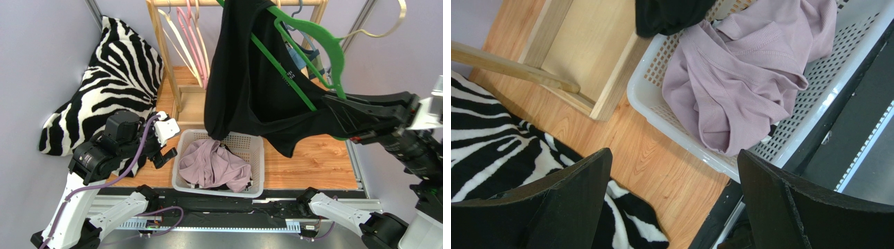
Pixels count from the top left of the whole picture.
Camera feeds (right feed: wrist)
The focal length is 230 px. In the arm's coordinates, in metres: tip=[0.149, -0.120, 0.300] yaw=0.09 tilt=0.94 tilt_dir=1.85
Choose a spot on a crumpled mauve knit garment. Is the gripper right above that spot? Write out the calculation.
Crumpled mauve knit garment: at (742, 83)
Spot straight below the gripper: (706, 145)
Offset right in the picture ≈ 0.050 m
Offset up in the picture ≈ 0.088 m
Picture right, in the arm's axes = (cos(yaw), sin(yaw)) = (cos(0.09), sin(0.09)) = (0.996, 0.090)
Picture up, in the arm's axes = (-sin(yaw), cos(yaw)) = (-0.090, 0.996)
Move = offset right · picture right + offset up · picture up = 0.050 · (0.996, 0.090) + 0.088 · (-0.090, 0.996) = (0.042, 0.092) m
Target = tip + move = (0.149, -0.120) + (0.042, 0.092) = (0.191, -0.028) m
Length of the move = √(0.042² + 0.092²) = 0.101 m
Lined up (within 0.02 m)? 0.101 ≥ 0.02, so no
